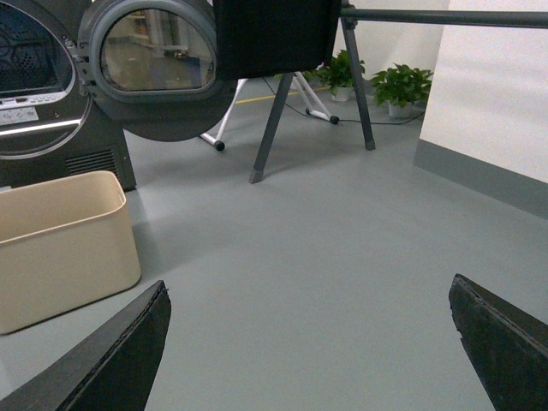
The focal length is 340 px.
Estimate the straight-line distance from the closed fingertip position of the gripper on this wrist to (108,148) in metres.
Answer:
1.228

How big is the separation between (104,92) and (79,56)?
0.370 ft

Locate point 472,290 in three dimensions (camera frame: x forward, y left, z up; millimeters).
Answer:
(91, -53, -22)

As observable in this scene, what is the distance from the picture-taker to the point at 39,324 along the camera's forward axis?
776mm

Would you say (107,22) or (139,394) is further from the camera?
(107,22)

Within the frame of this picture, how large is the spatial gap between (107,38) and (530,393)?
3.927 ft

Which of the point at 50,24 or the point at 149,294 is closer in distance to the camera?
the point at 149,294

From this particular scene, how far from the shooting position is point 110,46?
1.005 meters

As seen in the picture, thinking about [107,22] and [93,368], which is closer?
[93,368]

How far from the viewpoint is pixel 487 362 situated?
8.5cm

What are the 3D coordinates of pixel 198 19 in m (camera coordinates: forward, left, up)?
(0.981, 0.221, 0.553)

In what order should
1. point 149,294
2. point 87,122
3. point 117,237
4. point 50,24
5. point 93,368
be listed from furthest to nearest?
1. point 87,122
2. point 50,24
3. point 117,237
4. point 149,294
5. point 93,368

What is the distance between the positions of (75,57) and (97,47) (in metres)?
0.074

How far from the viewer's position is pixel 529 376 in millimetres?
73

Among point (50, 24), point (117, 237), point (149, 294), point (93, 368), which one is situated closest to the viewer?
point (93, 368)

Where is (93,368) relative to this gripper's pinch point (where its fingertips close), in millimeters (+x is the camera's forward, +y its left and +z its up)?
(-34, 44, -9)

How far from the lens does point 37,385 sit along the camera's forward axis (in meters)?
0.064

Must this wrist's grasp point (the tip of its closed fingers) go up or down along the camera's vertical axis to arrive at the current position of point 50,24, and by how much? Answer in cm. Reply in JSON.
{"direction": "up", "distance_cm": 53.7}

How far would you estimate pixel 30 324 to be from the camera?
2.497ft

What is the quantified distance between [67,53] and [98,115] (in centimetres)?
19.2

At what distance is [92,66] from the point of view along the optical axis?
0.991 meters

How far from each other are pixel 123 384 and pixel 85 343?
0.042 feet

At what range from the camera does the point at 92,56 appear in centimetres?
97.9

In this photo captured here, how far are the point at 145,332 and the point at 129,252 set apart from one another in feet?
2.681

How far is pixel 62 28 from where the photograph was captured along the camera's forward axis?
37.41 inches

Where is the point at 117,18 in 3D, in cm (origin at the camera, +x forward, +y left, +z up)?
(95.4, 44.2, 54.1)

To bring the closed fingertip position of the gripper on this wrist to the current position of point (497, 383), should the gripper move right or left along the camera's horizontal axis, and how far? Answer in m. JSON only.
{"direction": "right", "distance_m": 0.046}
